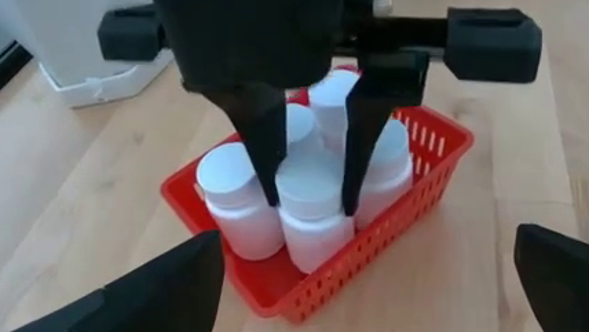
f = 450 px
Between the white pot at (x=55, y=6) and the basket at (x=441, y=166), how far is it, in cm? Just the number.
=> 32.1
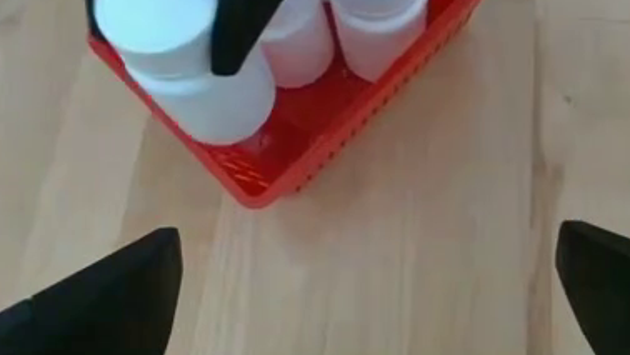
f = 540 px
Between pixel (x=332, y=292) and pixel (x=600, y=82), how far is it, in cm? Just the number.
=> 15.4
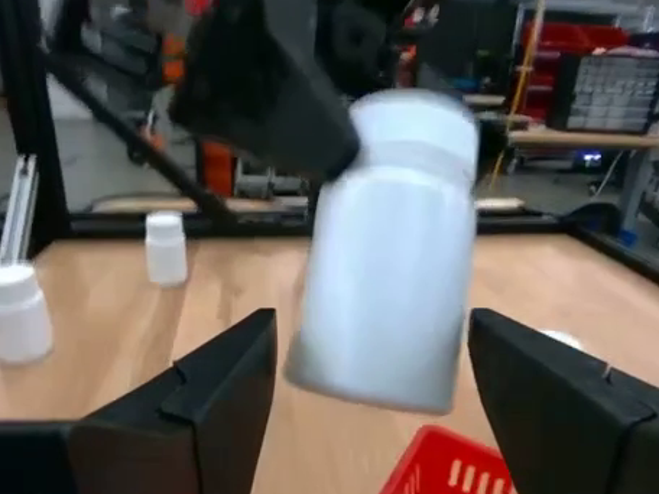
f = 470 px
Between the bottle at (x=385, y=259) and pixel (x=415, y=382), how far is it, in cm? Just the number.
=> 2.8
